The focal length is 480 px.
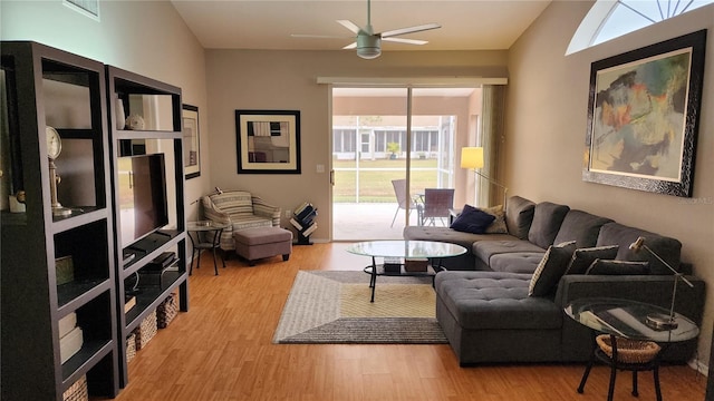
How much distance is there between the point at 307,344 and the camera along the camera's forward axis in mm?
3500

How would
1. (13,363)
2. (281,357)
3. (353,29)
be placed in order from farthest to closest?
(353,29) → (281,357) → (13,363)

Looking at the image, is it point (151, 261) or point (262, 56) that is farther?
point (262, 56)

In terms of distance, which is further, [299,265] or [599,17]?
[299,265]

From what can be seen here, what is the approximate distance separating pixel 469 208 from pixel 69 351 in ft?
14.4

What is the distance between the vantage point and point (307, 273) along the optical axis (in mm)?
5387

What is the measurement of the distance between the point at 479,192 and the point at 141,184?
497cm

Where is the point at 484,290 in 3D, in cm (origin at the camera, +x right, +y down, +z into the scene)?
(90, 64, 337)

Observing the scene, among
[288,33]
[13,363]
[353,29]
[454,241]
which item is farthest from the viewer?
[288,33]

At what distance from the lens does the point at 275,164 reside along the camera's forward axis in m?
6.85

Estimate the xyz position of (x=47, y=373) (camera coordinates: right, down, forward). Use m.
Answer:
(-1.49, 0.83, 2.29)

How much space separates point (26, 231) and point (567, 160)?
475 cm

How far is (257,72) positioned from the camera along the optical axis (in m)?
6.67

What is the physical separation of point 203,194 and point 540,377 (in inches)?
191

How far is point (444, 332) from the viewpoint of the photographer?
3.61 m

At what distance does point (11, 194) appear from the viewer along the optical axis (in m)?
2.28

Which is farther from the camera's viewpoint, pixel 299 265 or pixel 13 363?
pixel 299 265

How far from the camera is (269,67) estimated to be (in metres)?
6.67

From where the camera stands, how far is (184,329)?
3.80 metres

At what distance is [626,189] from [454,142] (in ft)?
10.9

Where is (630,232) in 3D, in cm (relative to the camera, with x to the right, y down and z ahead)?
(207, 24, 360)

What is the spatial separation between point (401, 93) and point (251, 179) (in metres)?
2.50

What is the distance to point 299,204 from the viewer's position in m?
6.95
